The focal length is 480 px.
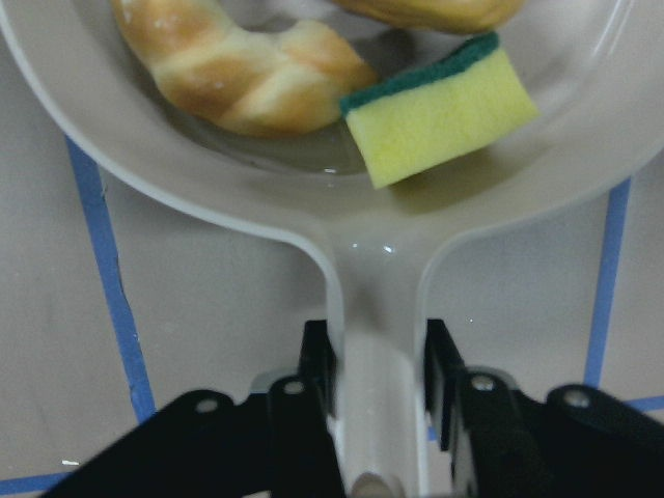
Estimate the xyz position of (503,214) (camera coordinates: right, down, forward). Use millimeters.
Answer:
(53, -11, 151)

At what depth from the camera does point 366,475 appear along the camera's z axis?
133 millimetres

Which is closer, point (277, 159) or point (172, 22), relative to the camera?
point (172, 22)

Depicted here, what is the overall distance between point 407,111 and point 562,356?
0.558 ft

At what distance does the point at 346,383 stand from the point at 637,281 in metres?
0.188

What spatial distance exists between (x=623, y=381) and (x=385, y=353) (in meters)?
0.189

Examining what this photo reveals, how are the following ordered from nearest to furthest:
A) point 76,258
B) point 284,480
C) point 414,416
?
point 284,480 → point 414,416 → point 76,258

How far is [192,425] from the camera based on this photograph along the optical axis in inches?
3.78

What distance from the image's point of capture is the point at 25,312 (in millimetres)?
209

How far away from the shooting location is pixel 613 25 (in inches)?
6.91

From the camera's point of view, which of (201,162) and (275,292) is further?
(275,292)

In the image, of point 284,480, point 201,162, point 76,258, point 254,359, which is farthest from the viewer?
point 254,359

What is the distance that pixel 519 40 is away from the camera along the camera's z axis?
0.183 m

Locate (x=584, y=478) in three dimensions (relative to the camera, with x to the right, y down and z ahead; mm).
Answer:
(50, 46, 96)

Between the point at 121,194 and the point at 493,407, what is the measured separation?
0.563ft

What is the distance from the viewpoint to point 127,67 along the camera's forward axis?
0.167 meters

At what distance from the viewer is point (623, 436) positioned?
9.1 centimetres

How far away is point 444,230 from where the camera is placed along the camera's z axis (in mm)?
152

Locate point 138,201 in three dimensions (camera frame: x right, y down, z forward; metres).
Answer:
(-0.085, -0.020, 0.205)

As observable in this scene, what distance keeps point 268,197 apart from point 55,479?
0.182 metres

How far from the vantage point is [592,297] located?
247mm

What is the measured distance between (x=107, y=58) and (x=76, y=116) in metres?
0.034
